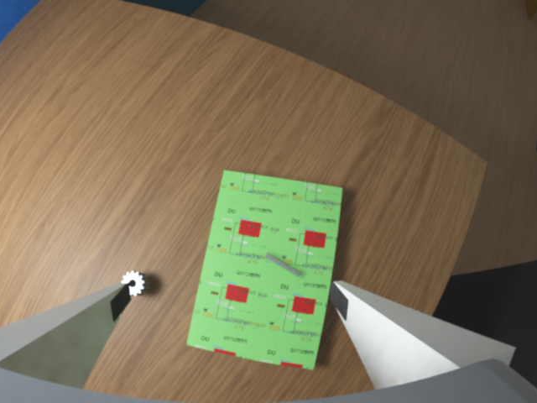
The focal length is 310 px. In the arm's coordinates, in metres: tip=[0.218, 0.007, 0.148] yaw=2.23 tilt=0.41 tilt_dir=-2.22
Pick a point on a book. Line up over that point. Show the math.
Book: pixel (255, 286)
Spot straight below the gripper: (253, 292)
Error right in the picture ≈ 0.003 m
Error up in the picture ≈ 0.007 m
Picture right, in the arm's axes = (cos(yaw), sin(yaw)) = (cos(2.23), sin(2.23)) = (-0.612, 0.790)
Picture up, in the arm's axes = (-sin(yaw), cos(yaw)) = (-0.790, -0.612)
Move = error right × picture right + error up × picture up = 0.003 × (-0.612, 0.790) + 0.007 × (-0.790, -0.612) = (-0.007, -0.002) m
New position = tip + move = (0.218, 0.007) + (-0.007, -0.002) = (0.211, 0.005) m
Length of the move = √((-0.007)² + (-0.002)²) = 0.007 m
Lined up before the move (within 0.02 m)? 0.007 < 0.02, so yes
